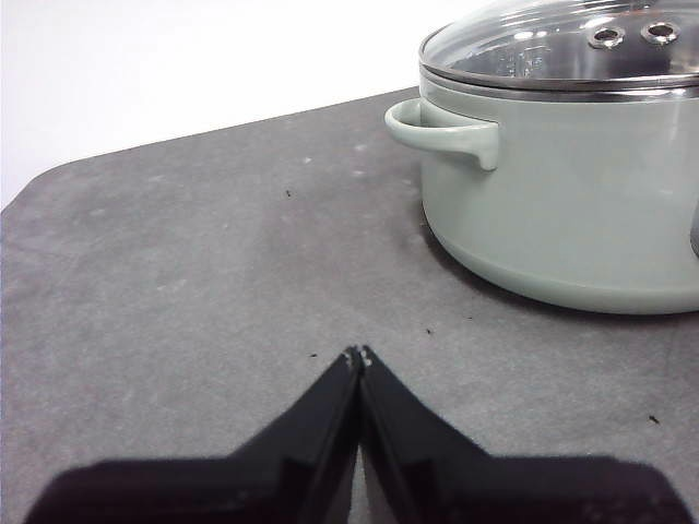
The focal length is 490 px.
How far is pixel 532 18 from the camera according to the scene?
0.377 m

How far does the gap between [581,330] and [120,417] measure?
271 millimetres

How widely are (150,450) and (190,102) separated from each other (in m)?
0.578

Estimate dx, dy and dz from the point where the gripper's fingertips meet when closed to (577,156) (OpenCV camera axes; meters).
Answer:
(0.101, -0.076, 0.096)

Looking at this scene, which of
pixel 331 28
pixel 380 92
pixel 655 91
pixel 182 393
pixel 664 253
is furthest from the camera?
pixel 380 92

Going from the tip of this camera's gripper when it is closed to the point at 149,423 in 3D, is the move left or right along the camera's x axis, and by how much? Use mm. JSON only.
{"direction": "left", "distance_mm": 118}

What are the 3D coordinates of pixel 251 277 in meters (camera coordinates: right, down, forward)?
(-0.083, 0.012, 0.388)

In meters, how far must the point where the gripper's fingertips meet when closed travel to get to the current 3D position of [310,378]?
0.166

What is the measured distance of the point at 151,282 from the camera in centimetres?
40.7

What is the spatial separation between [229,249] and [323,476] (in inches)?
14.53

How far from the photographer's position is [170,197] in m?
0.549

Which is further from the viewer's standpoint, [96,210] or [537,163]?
[96,210]

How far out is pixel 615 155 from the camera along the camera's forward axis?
221mm

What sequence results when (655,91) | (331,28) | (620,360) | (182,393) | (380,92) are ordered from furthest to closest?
(380,92), (331,28), (182,393), (620,360), (655,91)

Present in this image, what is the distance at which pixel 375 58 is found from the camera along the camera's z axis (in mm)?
749

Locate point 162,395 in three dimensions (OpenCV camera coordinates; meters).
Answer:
(-0.117, 0.080, 0.299)

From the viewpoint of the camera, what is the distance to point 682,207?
22.4cm

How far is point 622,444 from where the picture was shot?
22.6 centimetres

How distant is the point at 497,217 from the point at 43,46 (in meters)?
0.657

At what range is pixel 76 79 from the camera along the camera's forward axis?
2.198 ft

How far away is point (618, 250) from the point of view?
24.3cm

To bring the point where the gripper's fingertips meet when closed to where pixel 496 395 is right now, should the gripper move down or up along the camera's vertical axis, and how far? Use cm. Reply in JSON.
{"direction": "down", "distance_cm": 4.3}

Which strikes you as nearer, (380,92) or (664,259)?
(664,259)

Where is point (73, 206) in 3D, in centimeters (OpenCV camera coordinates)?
(-32.7, -6.4, 57.4)

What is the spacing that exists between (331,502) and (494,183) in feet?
0.685

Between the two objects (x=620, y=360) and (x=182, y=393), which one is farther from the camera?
(x=182, y=393)

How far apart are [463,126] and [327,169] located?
0.295 m
